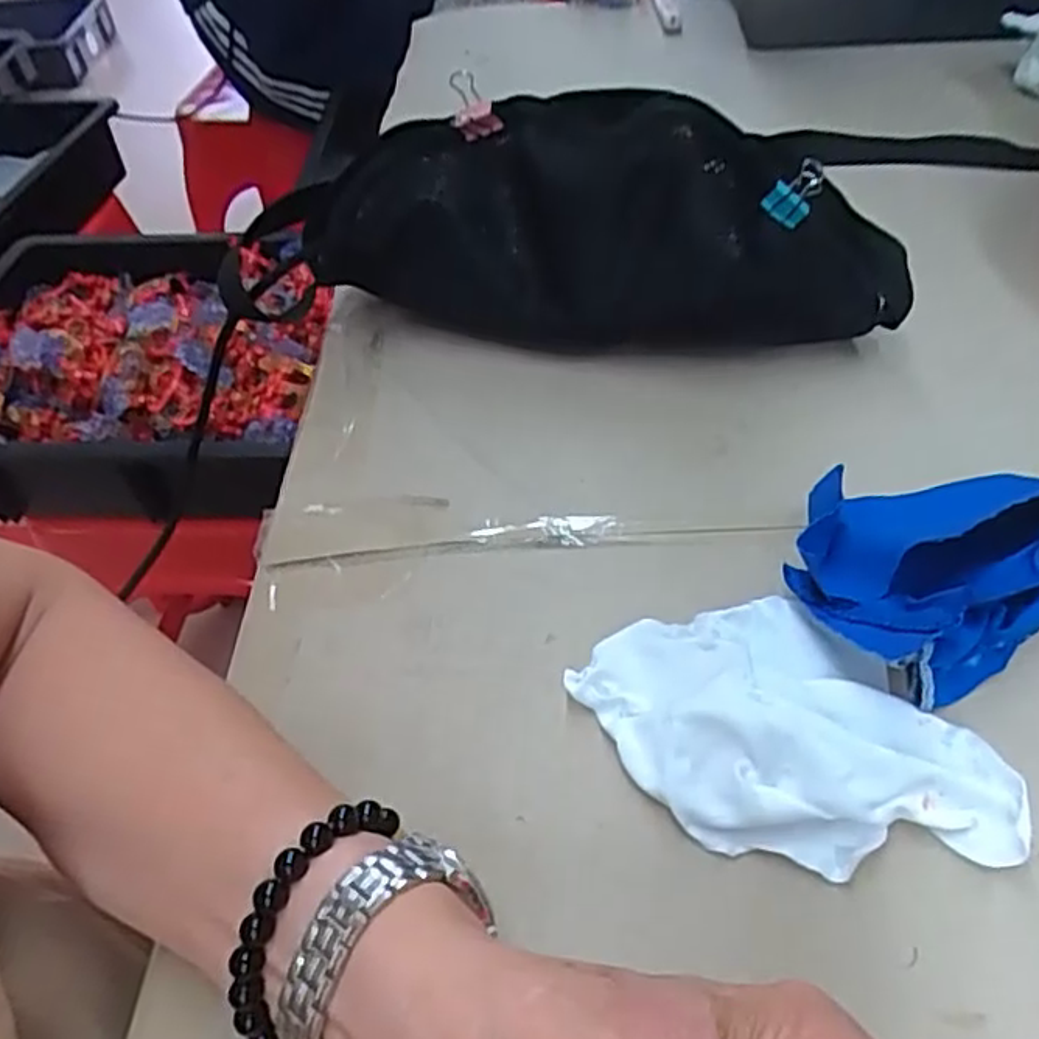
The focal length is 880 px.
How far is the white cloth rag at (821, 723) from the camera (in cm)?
28.0
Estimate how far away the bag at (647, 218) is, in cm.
42.2
